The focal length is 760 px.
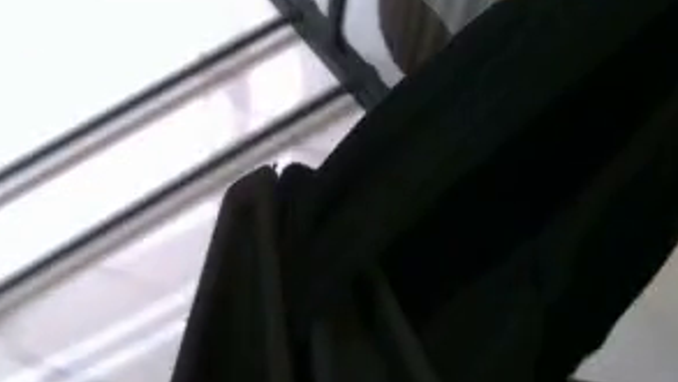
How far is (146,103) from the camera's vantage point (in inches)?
40.65

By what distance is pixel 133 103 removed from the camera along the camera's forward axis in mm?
1020

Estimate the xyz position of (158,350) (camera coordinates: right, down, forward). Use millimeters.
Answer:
(-215, 191, 873)

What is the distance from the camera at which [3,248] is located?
2.995 ft

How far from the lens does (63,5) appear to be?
3.613 ft

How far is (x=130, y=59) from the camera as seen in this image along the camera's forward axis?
1.068m

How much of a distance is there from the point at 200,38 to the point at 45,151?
0.285 meters

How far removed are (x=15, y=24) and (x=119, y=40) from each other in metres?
0.163

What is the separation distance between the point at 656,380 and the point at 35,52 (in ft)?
3.011

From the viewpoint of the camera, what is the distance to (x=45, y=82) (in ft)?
3.393

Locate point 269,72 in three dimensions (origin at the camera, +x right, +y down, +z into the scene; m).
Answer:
(-0.101, -0.167, 1.078)

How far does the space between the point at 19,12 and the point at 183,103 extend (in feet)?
1.002

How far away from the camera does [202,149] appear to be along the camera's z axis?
1010 millimetres

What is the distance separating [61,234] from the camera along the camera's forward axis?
3.054 ft

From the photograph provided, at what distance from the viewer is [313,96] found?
1.064 metres

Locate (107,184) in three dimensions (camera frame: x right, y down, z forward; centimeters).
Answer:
(-30.7, -0.9, 97.1)
